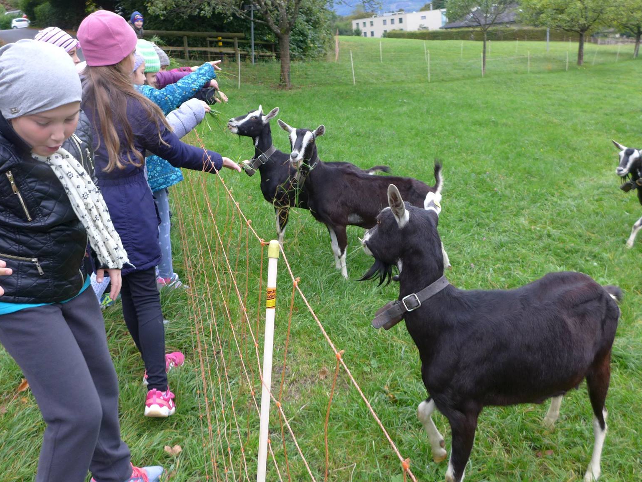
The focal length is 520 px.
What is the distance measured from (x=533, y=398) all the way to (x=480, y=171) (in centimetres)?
640

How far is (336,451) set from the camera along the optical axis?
308 centimetres

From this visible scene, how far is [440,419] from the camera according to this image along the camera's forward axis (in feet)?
11.2

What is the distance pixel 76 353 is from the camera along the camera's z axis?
1.96 meters

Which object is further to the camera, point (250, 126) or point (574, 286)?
point (250, 126)

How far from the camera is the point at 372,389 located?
11.9 feet

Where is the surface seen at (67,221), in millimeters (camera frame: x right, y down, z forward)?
(-978, -77, 1965)

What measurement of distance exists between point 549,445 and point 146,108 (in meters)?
3.07

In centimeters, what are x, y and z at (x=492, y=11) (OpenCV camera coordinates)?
(777, -1038, 2414)

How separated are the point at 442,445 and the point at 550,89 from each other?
20.3 meters

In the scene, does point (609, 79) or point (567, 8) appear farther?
point (567, 8)

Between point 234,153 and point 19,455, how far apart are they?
19.5ft

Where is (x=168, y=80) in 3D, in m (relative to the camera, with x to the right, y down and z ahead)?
(-1.46, -1.53, 4.91)

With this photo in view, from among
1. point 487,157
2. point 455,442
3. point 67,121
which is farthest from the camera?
point 487,157

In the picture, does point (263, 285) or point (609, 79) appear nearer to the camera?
point (263, 285)

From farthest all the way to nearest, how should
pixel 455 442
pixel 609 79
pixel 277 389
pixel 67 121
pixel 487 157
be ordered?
1. pixel 609 79
2. pixel 487 157
3. pixel 277 389
4. pixel 455 442
5. pixel 67 121

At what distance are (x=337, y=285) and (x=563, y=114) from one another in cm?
1265

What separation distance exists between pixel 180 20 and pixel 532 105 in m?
13.5

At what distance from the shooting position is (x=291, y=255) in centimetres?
550

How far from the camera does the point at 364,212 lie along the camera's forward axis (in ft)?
17.4

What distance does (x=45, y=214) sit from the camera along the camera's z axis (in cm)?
188

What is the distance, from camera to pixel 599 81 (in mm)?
23050

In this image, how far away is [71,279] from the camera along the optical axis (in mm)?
1992
